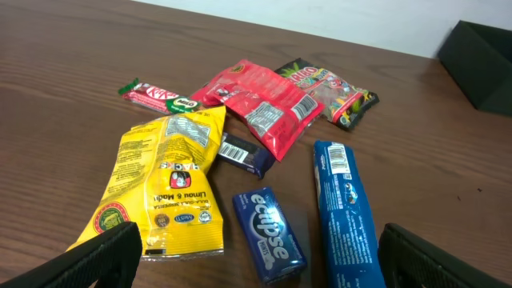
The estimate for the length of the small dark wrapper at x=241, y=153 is 59 mm.
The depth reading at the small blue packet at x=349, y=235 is 208 mm.
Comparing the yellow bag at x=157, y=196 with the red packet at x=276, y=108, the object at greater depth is the red packet.
